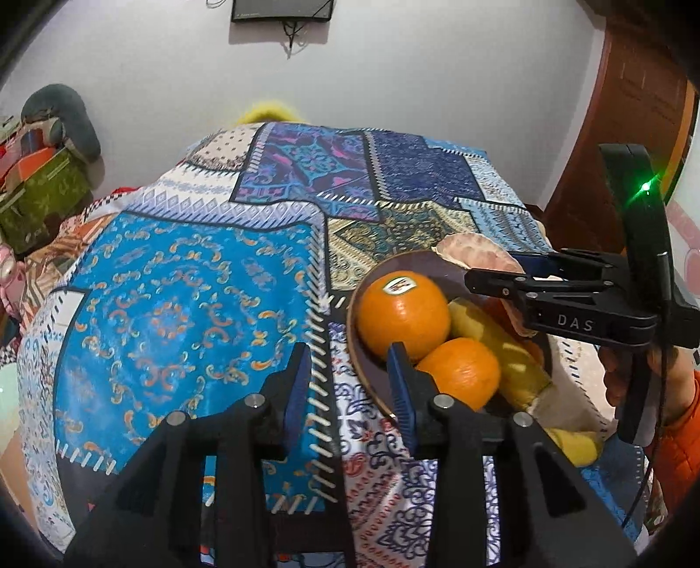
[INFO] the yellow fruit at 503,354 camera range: 6.4 inches
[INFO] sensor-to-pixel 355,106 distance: 41.9 inches
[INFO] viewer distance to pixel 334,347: 7.5 inches
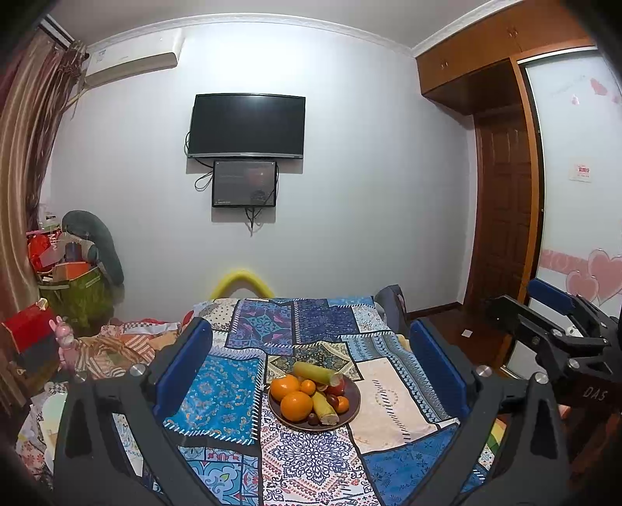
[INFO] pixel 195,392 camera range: 15.6 inches
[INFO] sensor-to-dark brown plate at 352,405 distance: 16.5 inches
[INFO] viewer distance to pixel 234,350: 23.3 inches
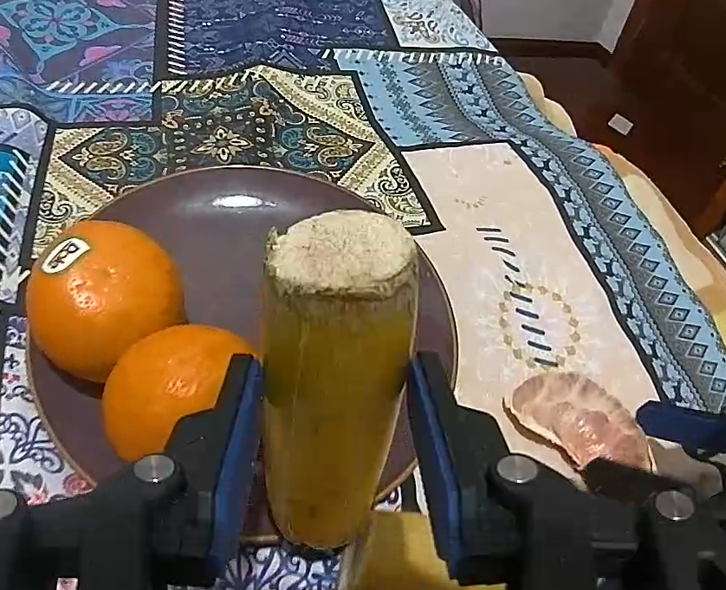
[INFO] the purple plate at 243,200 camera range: 11.1 inches
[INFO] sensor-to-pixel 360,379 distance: 4.4 inches
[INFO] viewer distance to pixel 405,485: 8.4 inches
